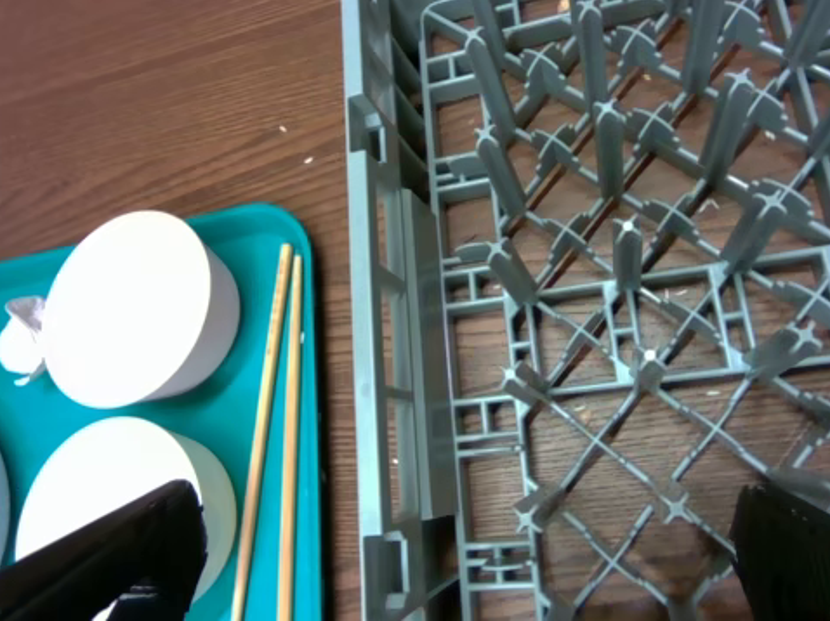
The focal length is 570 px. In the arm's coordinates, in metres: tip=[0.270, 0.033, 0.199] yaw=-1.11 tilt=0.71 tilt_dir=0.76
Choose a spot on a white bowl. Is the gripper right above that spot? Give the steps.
White bowl: at (139, 325)
Going straight down, the gripper lands at: (565, 468)
Offset right in the picture ≈ -0.260 m
Offset up in the picture ≈ 0.082 m
Picture right, in the arm's axes = (cos(yaw), sin(yaw)) = (cos(-1.11), sin(-1.11)) = (0.445, -0.896)
Picture up, in the arm's axes = (-sin(yaw), cos(yaw)) = (0.896, 0.445)
Move = offset right × picture right + offset up × picture up = -0.260 × (0.445, -0.896) + 0.082 × (0.896, 0.445) = (-0.042, 0.269) m
Goal = tip + move = (0.270, 0.033) + (-0.042, 0.269) = (0.228, 0.302) m
Distance to move = √((-0.042)² + 0.269²) = 0.272 m
Lined up (within 0.02 m)? 0.272 ≥ 0.02, so no
